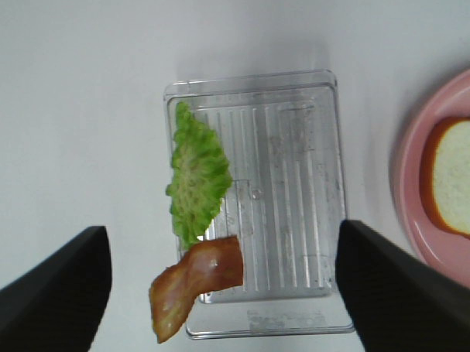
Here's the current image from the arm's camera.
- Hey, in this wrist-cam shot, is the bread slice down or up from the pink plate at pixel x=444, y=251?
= up
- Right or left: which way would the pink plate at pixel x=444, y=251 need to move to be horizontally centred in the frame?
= left
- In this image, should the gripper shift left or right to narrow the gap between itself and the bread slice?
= right
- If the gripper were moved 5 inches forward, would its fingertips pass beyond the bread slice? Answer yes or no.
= no
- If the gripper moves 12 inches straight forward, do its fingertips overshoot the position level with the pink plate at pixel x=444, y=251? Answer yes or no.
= yes
